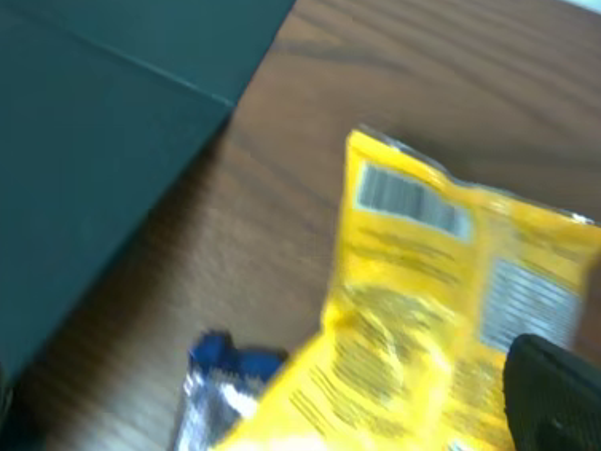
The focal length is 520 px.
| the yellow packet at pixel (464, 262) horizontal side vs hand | right |
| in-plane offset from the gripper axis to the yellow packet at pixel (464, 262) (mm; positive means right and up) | [77, -29] |
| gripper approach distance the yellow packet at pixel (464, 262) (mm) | 84 |
